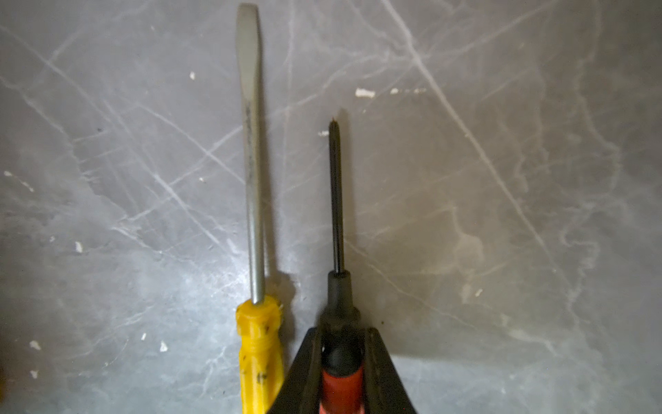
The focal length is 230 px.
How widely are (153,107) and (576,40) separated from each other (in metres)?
0.137

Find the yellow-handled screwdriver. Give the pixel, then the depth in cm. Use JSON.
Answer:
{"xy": [252, 179], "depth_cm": 8.4}

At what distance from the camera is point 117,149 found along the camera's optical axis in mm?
86

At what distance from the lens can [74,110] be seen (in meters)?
0.084

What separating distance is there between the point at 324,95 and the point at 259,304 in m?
0.074

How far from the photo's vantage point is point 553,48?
0.069m

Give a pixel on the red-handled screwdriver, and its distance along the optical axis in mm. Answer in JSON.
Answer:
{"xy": [335, 200], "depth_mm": 82}

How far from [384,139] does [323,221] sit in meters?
0.035

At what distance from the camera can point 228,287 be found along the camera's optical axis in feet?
0.315

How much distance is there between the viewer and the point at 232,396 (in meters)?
0.109

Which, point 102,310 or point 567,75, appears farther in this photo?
point 102,310

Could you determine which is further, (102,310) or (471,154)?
(102,310)

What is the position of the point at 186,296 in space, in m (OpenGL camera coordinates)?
(-0.063, -0.035, -0.098)

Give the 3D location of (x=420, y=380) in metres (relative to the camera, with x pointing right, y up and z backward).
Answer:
(0.037, -0.069, -0.100)

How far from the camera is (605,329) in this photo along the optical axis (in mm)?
88

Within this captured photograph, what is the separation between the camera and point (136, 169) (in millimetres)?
88

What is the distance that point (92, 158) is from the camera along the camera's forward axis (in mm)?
88

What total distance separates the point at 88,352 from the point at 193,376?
52 millimetres
